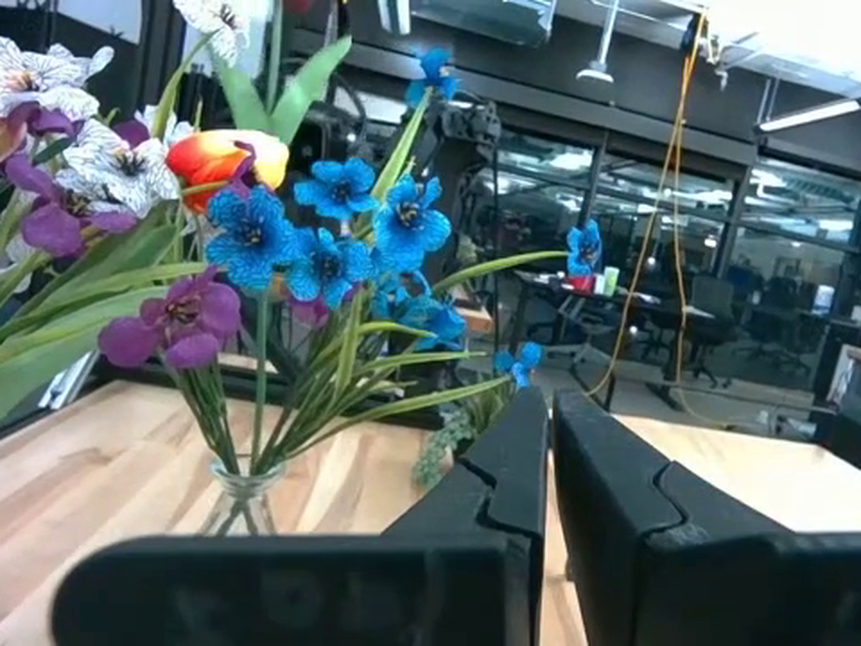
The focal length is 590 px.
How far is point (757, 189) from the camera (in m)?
4.45
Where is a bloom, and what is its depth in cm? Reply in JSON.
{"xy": [183, 323], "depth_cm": 17.7}
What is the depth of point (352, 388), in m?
0.32
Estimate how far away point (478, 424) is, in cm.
58.9
